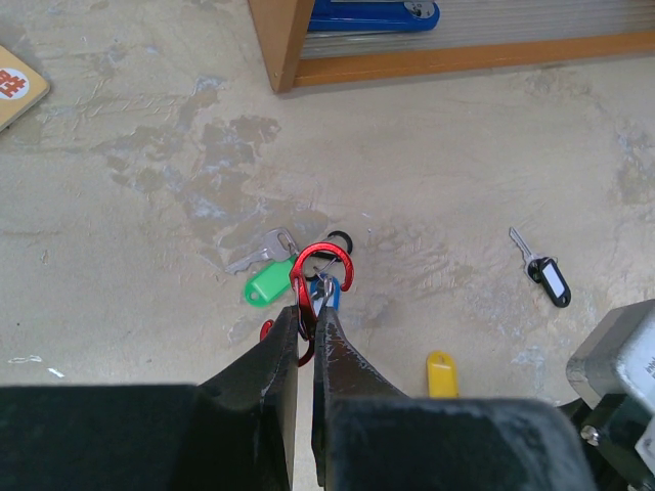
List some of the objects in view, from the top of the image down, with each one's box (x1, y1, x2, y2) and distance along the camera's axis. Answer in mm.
- wooden tray: [249, 0, 655, 92]; 253 mm
- silver key: [509, 227, 543, 282]; 349 mm
- silver key: [225, 228, 298, 274]; 292 mm
- green key tag: [244, 256, 296, 308]; 285 mm
- black key tag: [537, 258, 571, 308]; 342 mm

